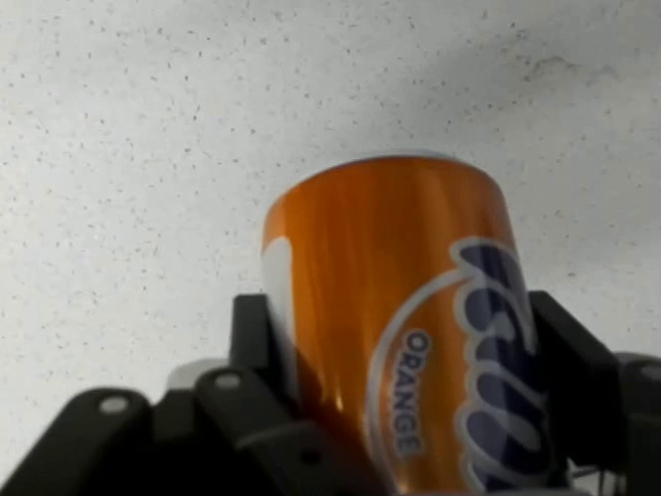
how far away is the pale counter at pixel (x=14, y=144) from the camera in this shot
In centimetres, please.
Approximately 39.5 cm.

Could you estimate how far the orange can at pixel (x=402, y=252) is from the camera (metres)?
0.142 m.

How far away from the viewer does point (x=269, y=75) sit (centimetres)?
38.8 cm, roughly.

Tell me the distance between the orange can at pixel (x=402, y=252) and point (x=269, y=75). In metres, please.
Approximately 0.267 m.

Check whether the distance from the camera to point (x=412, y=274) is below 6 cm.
No

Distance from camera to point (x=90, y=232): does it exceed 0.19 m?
Yes

